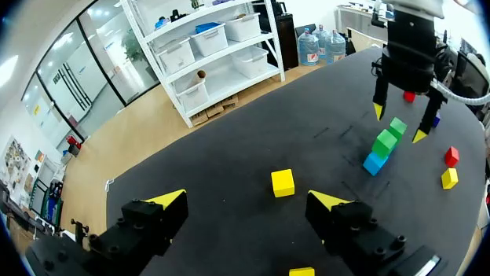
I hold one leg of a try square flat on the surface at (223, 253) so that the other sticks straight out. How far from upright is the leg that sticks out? 0°
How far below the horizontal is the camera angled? 47°
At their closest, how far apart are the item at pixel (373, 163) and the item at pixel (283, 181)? 12.3 centimeters
